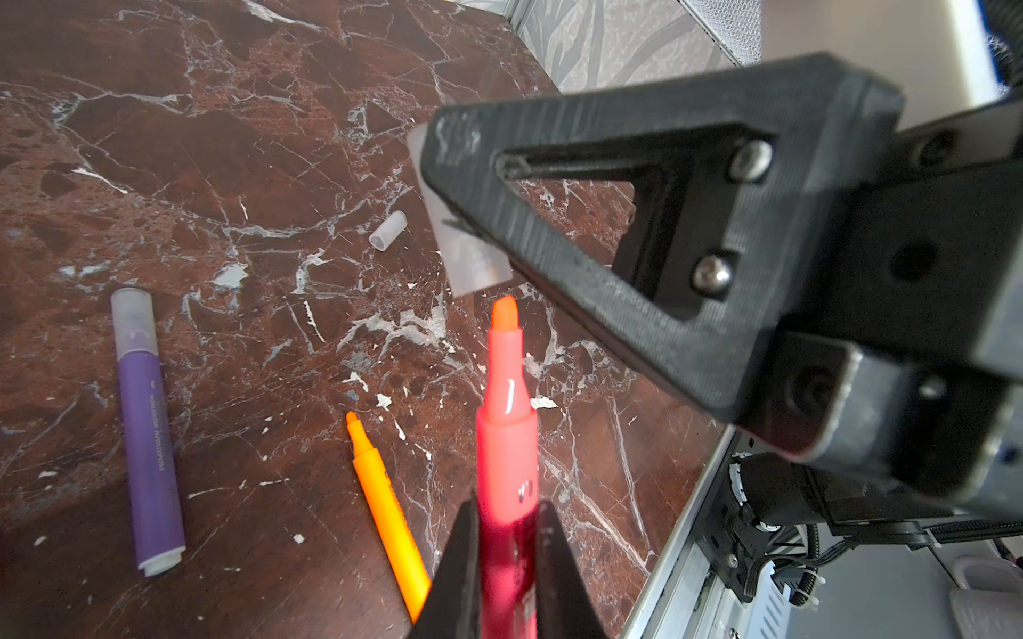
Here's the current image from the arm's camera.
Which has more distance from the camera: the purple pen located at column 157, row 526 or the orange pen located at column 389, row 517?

That would be the orange pen.

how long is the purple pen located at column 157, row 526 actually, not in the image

My estimate is 13.6 cm.

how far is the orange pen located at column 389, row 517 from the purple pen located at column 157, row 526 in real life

Roughly 10.2 cm in a straight line.

